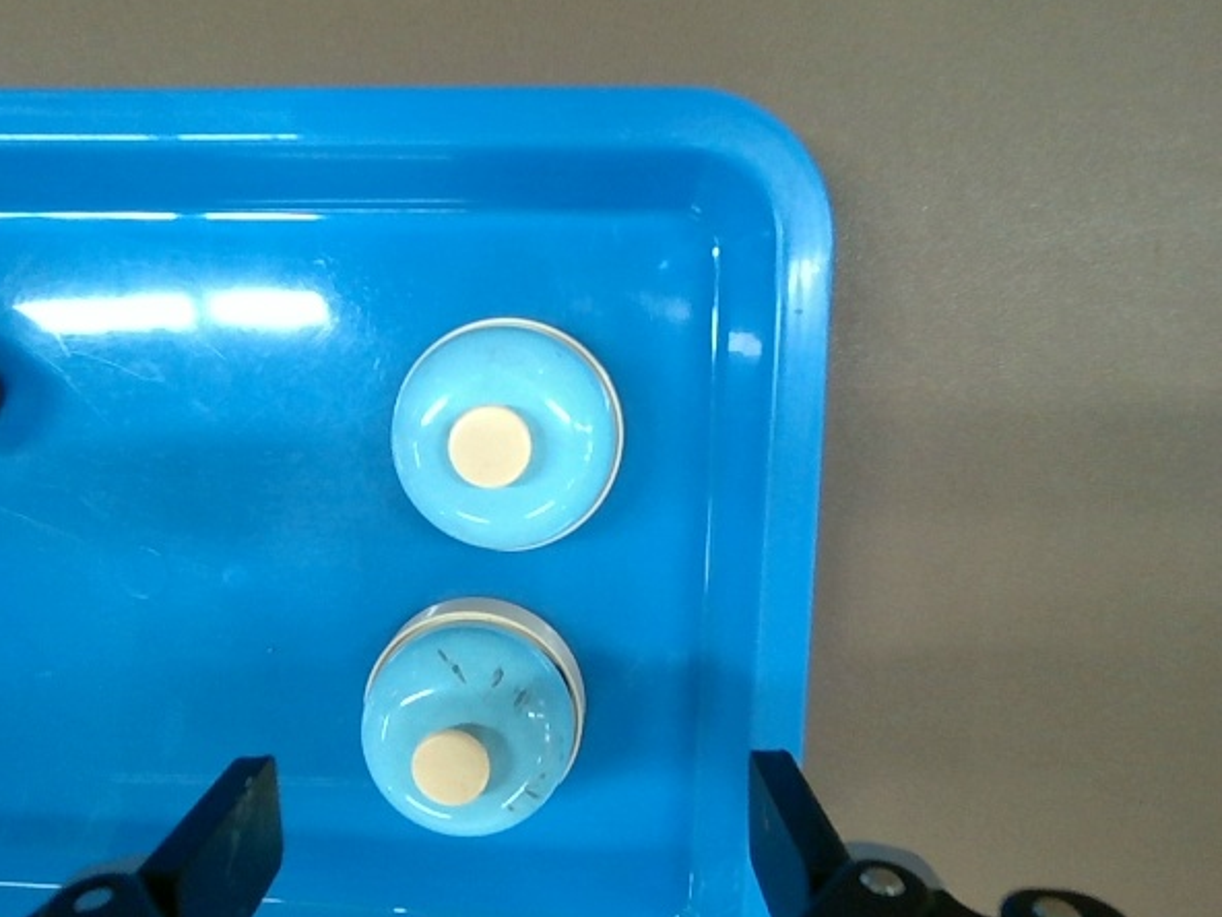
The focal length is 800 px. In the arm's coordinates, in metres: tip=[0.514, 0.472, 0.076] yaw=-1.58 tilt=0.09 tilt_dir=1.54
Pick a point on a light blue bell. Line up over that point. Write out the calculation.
Light blue bell: pixel (469, 717)
Spot straight below the gripper: (540, 683)
Gap right in the image ≈ -0.017 m
Gap up in the image ≈ -0.006 m
Image right, in the arm's axes = (cos(yaw), sin(yaw)) = (cos(-1.58), sin(-1.58)) = (-0.009, -1.000)
Image up, in the arm's axes = (-sin(yaw), cos(yaw)) = (1.000, -0.009)
Move = gap right × image right + gap up × image up = -0.017 × (-0.009, -1.000) + (-0.006) × (1.000, -0.009) = (-0.006, 0.017) m
Goal = tip + move = (0.514, 0.472) + (-0.006, 0.017) = (0.508, 0.489) m
Distance to move = √((-0.006)² + 0.017²) = 0.018 m
Already lined up (within 0.02 m)? 0.018 < 0.02, so yes
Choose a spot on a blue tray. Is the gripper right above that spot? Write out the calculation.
Blue tray: pixel (779, 391)
Spot straight below the gripper: (540, 683)
Gap right in the image ≈ 0.060 m
Gap up in the image ≈ 0.076 m
Image right, in the arm's axes = (cos(yaw), sin(yaw)) = (cos(-1.58), sin(-1.58)) = (-0.009, -1.000)
Image up, in the arm's axes = (-sin(yaw), cos(yaw)) = (1.000, -0.009)
Move = gap right × image right + gap up × image up = 0.060 × (-0.009, -1.000) + 0.076 × (1.000, -0.009) = (0.075, -0.061) m
Goal = tip + move = (0.514, 0.472) + (0.075, -0.061) = (0.589, 0.411) m
Distance to move = √(0.075² + (-0.061)²) = 0.097 m
Lined up (within 0.02 m)? 0.097 ≥ 0.02, so no
